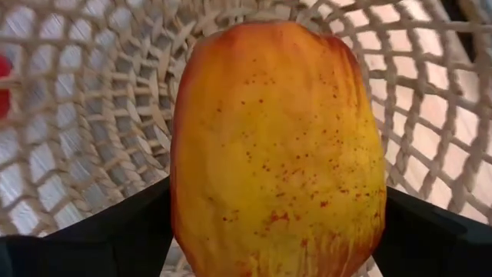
Say how far the tool tip is from the yellow-orange fruit. Answer: ~1.9 in
